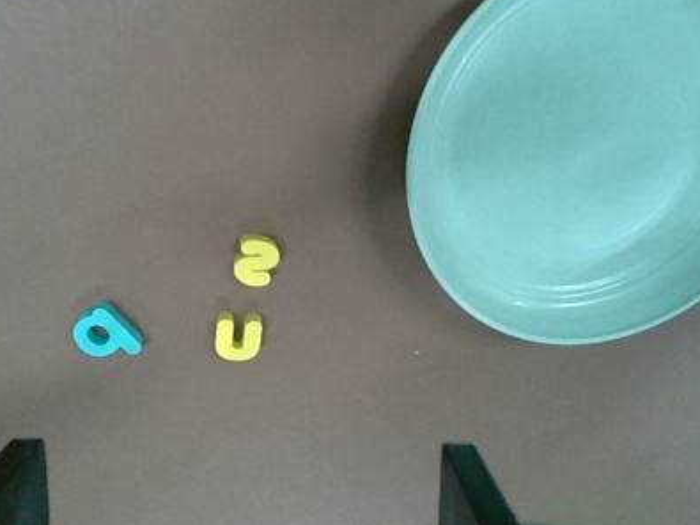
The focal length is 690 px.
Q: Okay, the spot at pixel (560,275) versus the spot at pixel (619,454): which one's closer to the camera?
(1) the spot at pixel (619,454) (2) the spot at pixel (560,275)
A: 2
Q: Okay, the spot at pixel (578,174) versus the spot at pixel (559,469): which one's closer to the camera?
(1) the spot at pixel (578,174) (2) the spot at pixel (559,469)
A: 1
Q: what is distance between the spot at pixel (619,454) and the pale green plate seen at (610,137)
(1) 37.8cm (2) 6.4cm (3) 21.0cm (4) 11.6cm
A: 3
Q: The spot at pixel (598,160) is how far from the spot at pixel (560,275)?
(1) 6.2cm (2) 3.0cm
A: 1
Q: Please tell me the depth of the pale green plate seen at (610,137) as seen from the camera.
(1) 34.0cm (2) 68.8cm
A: 1
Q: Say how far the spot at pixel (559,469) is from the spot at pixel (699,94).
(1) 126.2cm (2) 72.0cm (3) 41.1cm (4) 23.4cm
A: 4
